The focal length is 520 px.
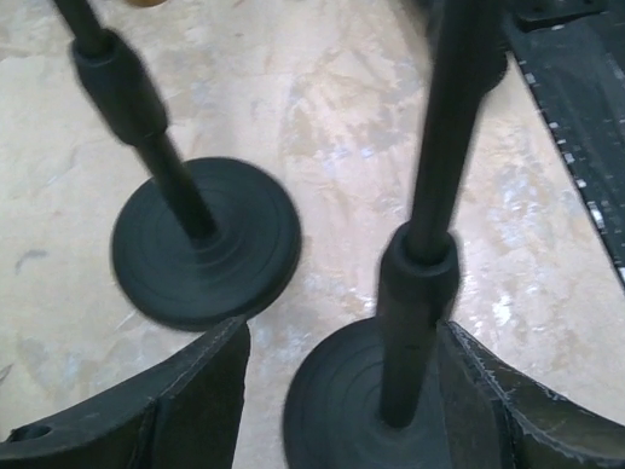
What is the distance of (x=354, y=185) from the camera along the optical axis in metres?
0.329

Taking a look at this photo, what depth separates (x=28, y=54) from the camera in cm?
40.9

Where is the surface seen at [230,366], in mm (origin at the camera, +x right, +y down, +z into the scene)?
(-20, 33, 132)

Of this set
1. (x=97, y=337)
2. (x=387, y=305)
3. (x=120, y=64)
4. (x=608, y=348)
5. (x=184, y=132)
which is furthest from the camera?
(x=184, y=132)

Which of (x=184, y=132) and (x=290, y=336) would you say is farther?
(x=184, y=132)

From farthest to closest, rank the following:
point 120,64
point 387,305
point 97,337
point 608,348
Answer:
1. point 97,337
2. point 608,348
3. point 120,64
4. point 387,305

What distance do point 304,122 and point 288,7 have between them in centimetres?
11.6

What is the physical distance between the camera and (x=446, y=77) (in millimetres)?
91

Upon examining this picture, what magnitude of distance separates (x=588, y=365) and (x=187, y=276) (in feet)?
0.728

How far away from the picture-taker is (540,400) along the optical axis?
0.086 meters

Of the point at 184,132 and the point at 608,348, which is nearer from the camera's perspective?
the point at 608,348

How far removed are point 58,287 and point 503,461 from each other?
29.4 centimetres

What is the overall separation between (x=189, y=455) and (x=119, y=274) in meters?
0.218

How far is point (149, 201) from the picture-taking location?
31.9 centimetres

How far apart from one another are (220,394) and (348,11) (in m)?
0.357

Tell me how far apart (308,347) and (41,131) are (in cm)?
24.0

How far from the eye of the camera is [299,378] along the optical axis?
26.7cm

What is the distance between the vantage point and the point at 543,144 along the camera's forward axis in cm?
33.0

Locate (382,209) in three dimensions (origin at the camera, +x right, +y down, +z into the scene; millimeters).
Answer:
(44, -15, 318)

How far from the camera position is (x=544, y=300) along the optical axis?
280mm

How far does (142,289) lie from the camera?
0.295 m

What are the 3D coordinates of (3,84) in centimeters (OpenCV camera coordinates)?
(-21.9, -10.7, 39.8)

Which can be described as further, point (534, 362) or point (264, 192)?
point (264, 192)
